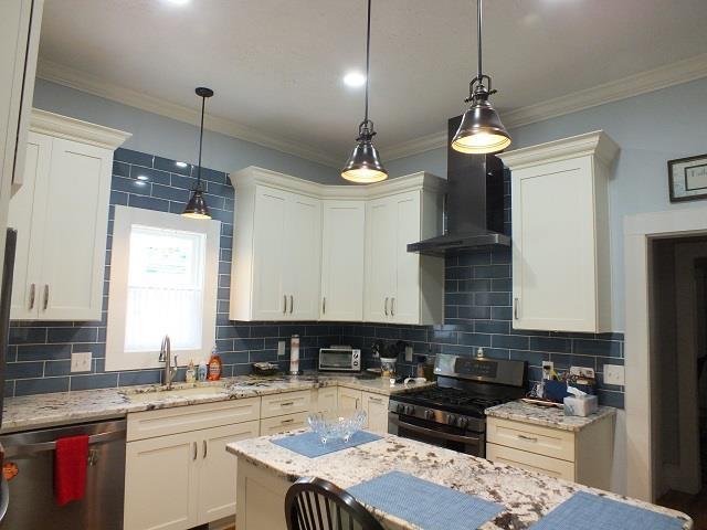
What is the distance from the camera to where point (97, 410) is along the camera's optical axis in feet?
8.31

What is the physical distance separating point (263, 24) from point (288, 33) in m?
0.15

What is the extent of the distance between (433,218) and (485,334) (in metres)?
1.02

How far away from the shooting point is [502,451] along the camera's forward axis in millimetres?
2771

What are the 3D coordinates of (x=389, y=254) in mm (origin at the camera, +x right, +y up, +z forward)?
(299, 87, 3900)

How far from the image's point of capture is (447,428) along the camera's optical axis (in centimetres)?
298

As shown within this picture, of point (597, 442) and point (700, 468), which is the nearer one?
point (597, 442)

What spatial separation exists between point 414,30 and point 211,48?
1.17 metres

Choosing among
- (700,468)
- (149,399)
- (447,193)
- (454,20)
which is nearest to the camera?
(454,20)

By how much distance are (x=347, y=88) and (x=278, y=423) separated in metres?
2.39

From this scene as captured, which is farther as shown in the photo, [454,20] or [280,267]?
[280,267]

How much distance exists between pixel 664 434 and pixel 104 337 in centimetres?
469

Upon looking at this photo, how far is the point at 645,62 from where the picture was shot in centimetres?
277

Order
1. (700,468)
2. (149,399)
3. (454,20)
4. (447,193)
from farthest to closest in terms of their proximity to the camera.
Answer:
(700,468), (447,193), (149,399), (454,20)

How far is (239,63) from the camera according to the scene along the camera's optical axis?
289 centimetres

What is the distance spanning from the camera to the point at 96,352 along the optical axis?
121 inches

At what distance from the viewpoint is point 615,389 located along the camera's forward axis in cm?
294

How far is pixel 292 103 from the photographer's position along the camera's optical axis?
3439 mm

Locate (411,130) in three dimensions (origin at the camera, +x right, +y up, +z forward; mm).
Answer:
(489, 1131, 3943)

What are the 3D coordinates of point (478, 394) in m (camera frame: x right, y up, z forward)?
(0.91, -0.95, 3.41)

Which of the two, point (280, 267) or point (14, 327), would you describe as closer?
point (14, 327)

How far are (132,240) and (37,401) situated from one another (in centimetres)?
117

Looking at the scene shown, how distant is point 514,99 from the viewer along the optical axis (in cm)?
331
